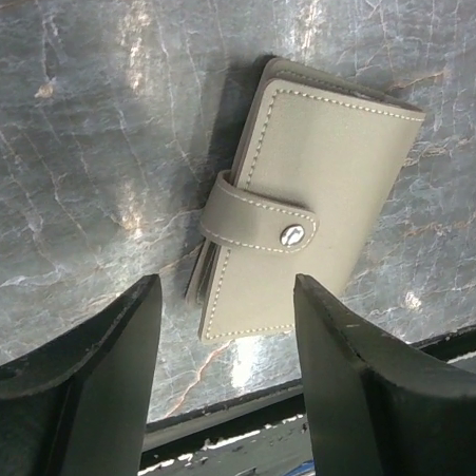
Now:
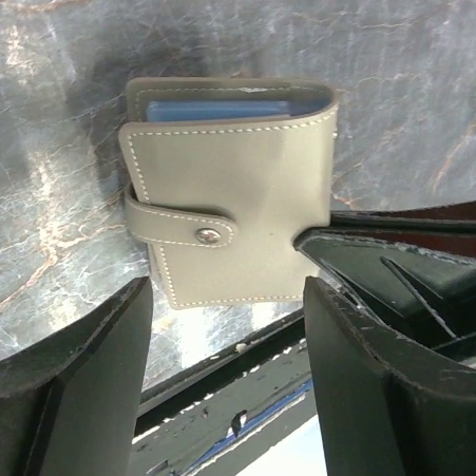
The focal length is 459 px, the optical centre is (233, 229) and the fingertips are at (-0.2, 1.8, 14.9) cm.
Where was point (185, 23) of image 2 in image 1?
[406, 10]
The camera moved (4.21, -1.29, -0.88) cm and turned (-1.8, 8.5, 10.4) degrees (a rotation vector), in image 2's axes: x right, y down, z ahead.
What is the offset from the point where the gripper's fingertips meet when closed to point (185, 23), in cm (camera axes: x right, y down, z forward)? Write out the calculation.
In image 1: (406, 10)
Lens distortion: small
With the camera's turn undone = (406, 10) rotated by (1.8, -8.5, -10.4) degrees = (292, -21)
Disparity in x = 292 - 185 = 107 px
Pixels from centre = 292 - 233 = 59 px
Depth = (focal length · move right - pixels from centre · move ahead) / disparity = (459 · 4.21 - 59 · (-0.88)) / 107 = (1932.39 - (-51.92)) / 107 = 1984.31 / 107 = 18.5 cm
Right of the camera = (x - centre x) · depth / focal length = (185 - 233) · 18.5 / 459 = -1.9 cm
Down from the camera = (y - centre y) · depth / focal length = (23 - 229) · 18.5 / 459 = -8.3 cm
From the fingertips = (right, down, depth) - fingertips = (-1.9, -8.3, 18.5) - (-0.2, 1.8, 14.9) = (-1.7, -10.1, 3.6) cm
Between the fingers? no
